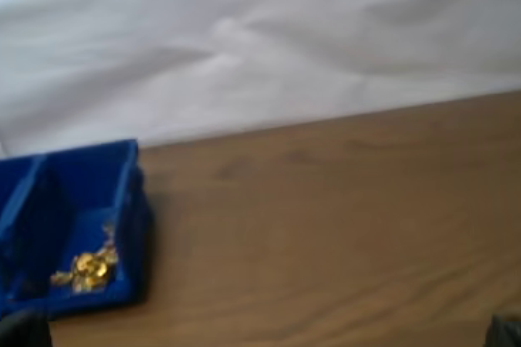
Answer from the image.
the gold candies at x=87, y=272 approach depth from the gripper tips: 24.1 cm
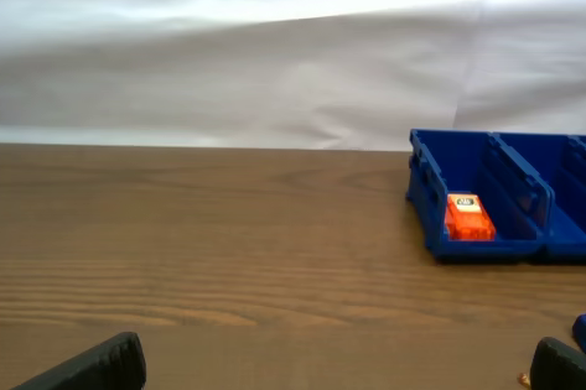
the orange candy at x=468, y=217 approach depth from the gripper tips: 29.5 cm
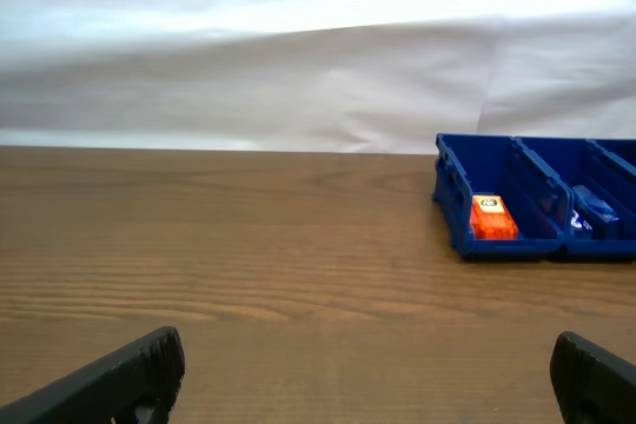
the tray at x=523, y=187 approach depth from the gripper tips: 34.8 cm
